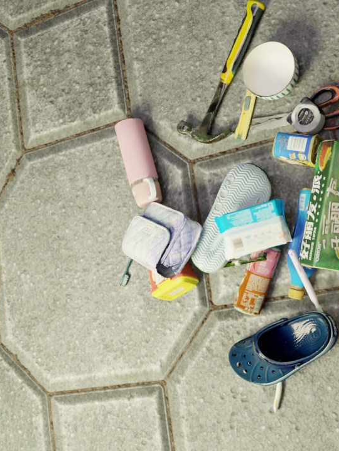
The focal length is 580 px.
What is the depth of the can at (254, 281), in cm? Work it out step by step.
Edge pixels: (268, 248), (246, 314)
Actual span parallel to the image plane ≈ 14.1 cm
Span in the image = √((268 - 246)² + (314 - 248)²) = 70 px
Depth = focal length × actual span / span in the image = 580 × 14.1 / 70 = 116.8 cm
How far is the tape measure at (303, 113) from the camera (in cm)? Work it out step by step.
Edge pixels: (294, 107), (320, 130)
Actual span parallel to the image plane ≈ 7.0 cm
Span in the image = √((320 - 294)² + (130 - 107)²) = 35 px
Depth = focal length × actual span / span in the image = 580 × 7.0 / 35 = 116.0 cm
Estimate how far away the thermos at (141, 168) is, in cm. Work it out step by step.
Edge pixels: (126, 118), (148, 204)
Actual span parallel to the image plane ≈ 20.0 cm
Span in the image = √((148 - 126)² + (204 - 118)²) = 89 px
Depth = focal length × actual span / span in the image = 580 × 20.0 / 89 = 130.3 cm
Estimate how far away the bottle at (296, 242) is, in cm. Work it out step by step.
Edge pixels: (299, 192), (303, 295)
Actual span parallel to the image plane ≈ 20.4 cm
Span in the image = √((303 - 299)² + (295 - 192)²) = 103 px
Depth = focal length × actual span / span in the image = 580 × 20.4 / 103 = 114.9 cm
